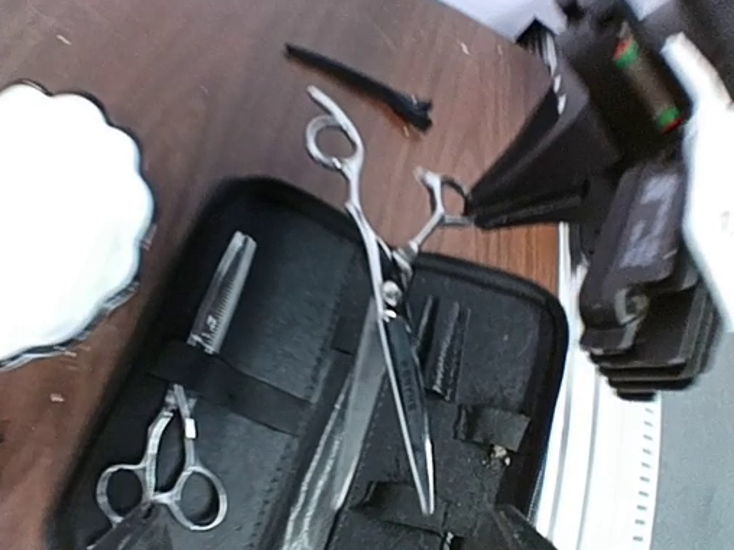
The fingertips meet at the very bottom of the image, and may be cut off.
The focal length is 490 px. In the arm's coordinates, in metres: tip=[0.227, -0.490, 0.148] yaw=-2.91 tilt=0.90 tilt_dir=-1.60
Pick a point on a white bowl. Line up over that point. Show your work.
White bowl: pixel (10, 217)
Spot straight below the gripper: (240, 510)
Error right in the picture ≈ -0.114 m
Error up in the picture ≈ 0.107 m
Picture right, in the arm's axes = (cos(yaw), sin(yaw)) = (cos(-2.91), sin(-2.91)) = (-0.973, -0.230)
Picture up, in the arm's axes = (-sin(yaw), cos(yaw)) = (0.230, -0.973)
Move = error right · picture right + error up · picture up = -0.114 · (-0.973, -0.230) + 0.107 · (0.230, -0.973) = (0.136, -0.078) m
New position = tip + move = (0.227, -0.490) + (0.136, -0.078) = (0.363, -0.568) m
Distance to move = √(0.136² + (-0.078)²) = 0.157 m
Already lined up (within 0.02 m)? 0.157 ≥ 0.02, so no
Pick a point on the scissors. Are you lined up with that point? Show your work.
Scissors: pixel (216, 311)
Spot straight below the gripper: (240, 510)
Error right in the picture ≈ -0.017 m
Error up in the picture ≈ 0.091 m
Picture right, in the arm's axes = (cos(yaw), sin(yaw)) = (cos(-2.91), sin(-2.91)) = (-0.973, -0.230)
Picture up, in the arm's axes = (-sin(yaw), cos(yaw)) = (0.230, -0.973)
Move = error right · picture right + error up · picture up = -0.017 · (-0.973, -0.230) + 0.091 · (0.230, -0.973) = (0.037, -0.085) m
New position = tip + move = (0.227, -0.490) + (0.037, -0.085) = (0.264, -0.575) m
Distance to move = √(0.037² + (-0.085)²) = 0.093 m
Lined up (within 0.02 m)? 0.093 ≥ 0.02, so no
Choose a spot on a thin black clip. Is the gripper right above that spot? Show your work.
Thin black clip: pixel (405, 106)
Spot straight below the gripper: (240, 510)
Error right in the picture ≈ 0.095 m
Error up in the picture ≈ 0.258 m
Picture right, in the arm's axes = (cos(yaw), sin(yaw)) = (cos(-2.91), sin(-2.91)) = (-0.973, -0.230)
Picture up, in the arm's axes = (-sin(yaw), cos(yaw)) = (0.230, -0.973)
Move = error right · picture right + error up · picture up = 0.095 · (-0.973, -0.230) + 0.258 · (0.230, -0.973) = (-0.033, -0.273) m
New position = tip + move = (0.227, -0.490) + (-0.033, -0.273) = (0.194, -0.763) m
Distance to move = √((-0.033)² + (-0.273)²) = 0.275 m
Lined up (within 0.02 m)? 0.275 ≥ 0.02, so no
